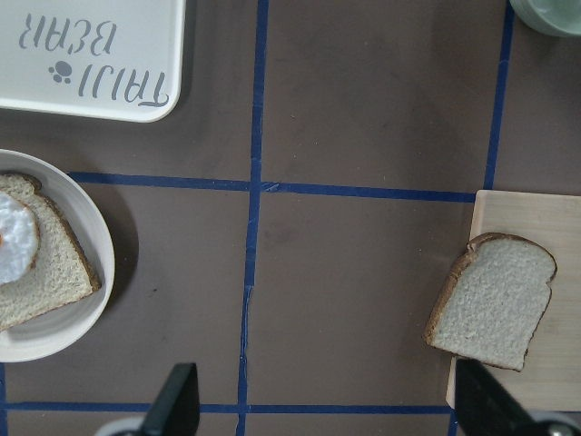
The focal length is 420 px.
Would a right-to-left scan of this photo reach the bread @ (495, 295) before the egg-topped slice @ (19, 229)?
yes
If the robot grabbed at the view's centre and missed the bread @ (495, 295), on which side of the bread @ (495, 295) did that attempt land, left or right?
left
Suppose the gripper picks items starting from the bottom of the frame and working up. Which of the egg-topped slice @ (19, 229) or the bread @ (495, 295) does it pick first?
the bread
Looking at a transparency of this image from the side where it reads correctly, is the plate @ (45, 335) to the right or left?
left
